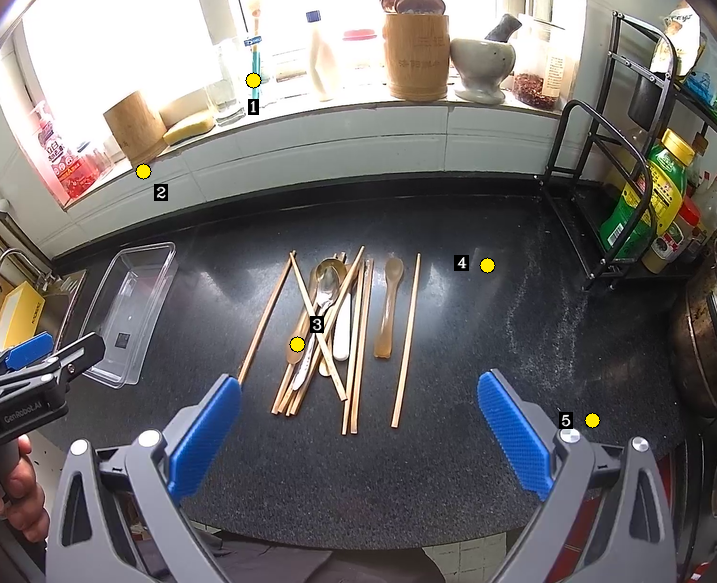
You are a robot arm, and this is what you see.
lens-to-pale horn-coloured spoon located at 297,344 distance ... 13.4 in.
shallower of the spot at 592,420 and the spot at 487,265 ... The spot at 592,420.
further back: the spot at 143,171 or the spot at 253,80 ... The spot at 143,171.
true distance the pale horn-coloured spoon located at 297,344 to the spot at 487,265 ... 11.1 in.
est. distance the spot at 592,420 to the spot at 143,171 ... 32.3 in.
